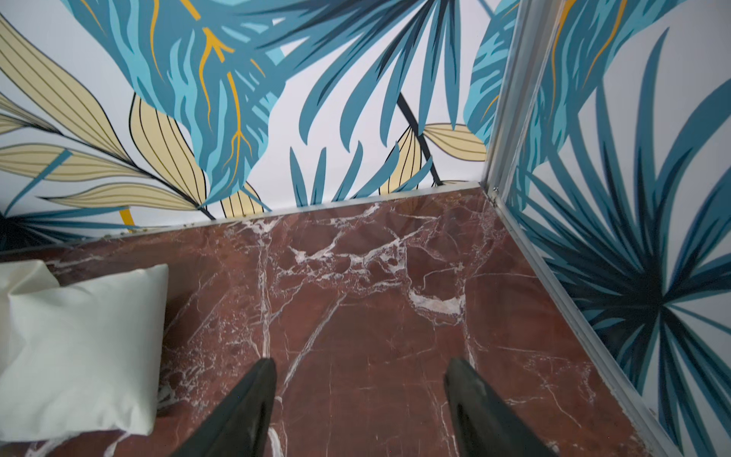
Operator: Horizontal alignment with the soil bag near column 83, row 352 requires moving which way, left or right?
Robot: Pretty sure it's left.
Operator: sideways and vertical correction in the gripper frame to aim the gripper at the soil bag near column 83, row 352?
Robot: It's 9.8 inches to the left and 4.4 inches down.
